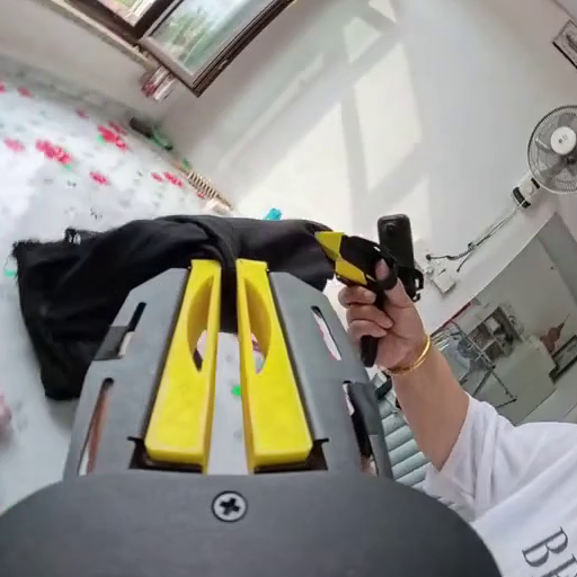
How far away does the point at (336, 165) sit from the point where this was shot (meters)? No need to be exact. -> 1.9 meters
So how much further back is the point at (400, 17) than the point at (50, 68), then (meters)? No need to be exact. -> 0.5 meters
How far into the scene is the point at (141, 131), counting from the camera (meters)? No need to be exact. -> 1.9 meters
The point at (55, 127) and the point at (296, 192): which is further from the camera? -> the point at (296, 192)
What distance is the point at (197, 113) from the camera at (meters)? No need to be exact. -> 2.1 meters
